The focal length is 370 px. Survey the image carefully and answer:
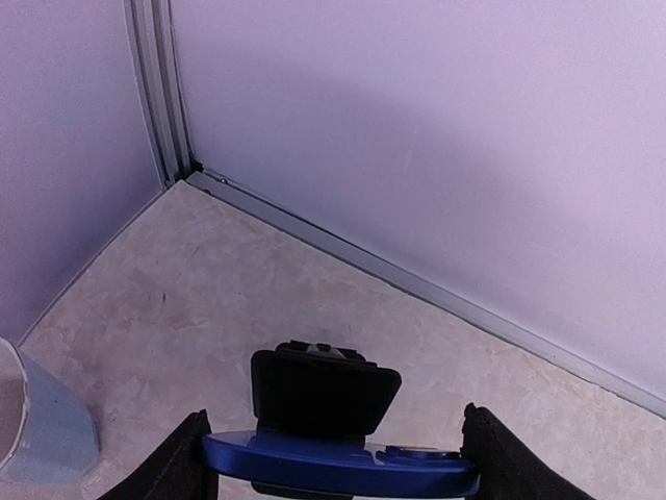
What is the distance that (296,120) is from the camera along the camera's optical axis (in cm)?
29.5

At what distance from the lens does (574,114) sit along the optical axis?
180 mm

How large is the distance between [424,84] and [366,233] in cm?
16.2

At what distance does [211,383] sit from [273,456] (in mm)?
208

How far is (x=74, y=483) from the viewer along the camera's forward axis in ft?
0.602

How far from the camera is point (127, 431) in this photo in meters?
0.218

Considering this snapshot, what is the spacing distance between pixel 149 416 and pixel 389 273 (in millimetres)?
245

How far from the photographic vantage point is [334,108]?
26.8 cm

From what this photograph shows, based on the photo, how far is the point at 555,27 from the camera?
15.2 cm

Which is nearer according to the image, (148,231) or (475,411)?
(475,411)

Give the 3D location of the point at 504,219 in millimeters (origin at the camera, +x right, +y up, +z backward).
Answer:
(130, 24, -261)

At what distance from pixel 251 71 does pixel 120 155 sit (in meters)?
0.167

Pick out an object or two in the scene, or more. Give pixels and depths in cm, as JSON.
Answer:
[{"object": "black rectangular block", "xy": [324, 392], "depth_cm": 15.9}, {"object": "slim blue-edged slab", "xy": [339, 463], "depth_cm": 6.9}]

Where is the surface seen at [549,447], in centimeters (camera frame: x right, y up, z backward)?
(18.3, -16.7, -24.3)

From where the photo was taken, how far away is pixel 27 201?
9.52 inches

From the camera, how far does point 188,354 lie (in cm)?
26.3

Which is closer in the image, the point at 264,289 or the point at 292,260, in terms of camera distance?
the point at 264,289
